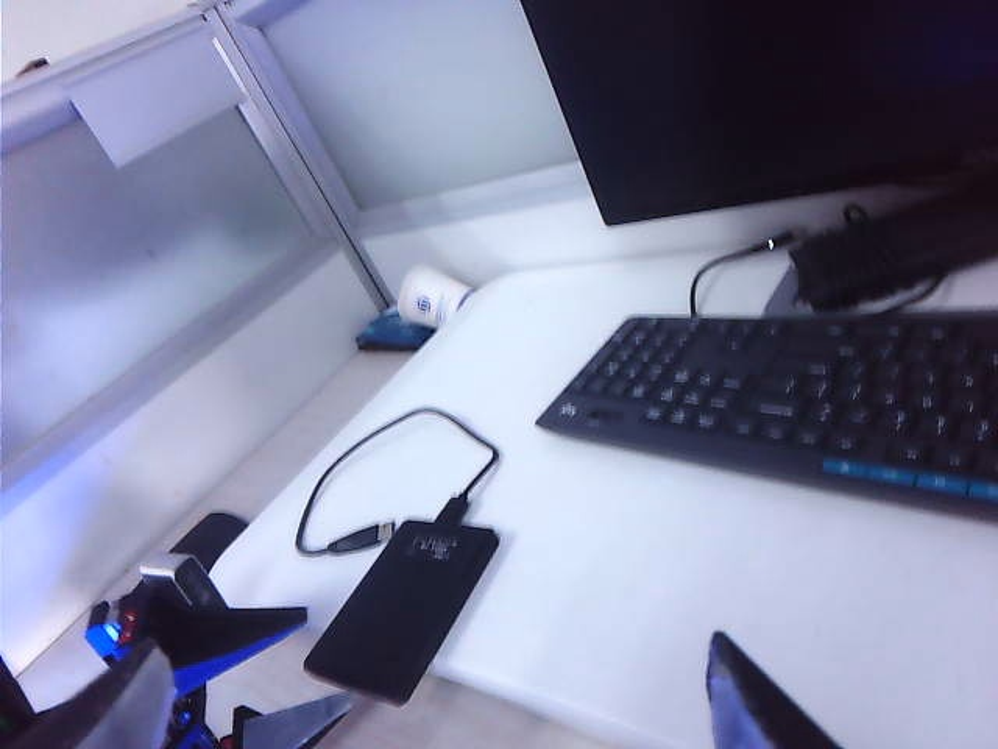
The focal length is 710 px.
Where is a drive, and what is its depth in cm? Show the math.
Position in the image: (403, 609)
Opposite edges: (350, 689), (461, 523)
Apparent span = sqrt((461 - 350)^2 + (689 - 523)^2) = 200 px
Real span ≈ 11.8 cm
Depth = focal length * real span / apparent span = 710 * 11.8 / 200 = 41.9 cm
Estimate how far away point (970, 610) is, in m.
0.303
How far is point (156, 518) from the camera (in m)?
0.773
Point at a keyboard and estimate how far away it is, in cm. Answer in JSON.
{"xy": [796, 390], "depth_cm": 42.6}
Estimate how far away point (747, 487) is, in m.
0.410
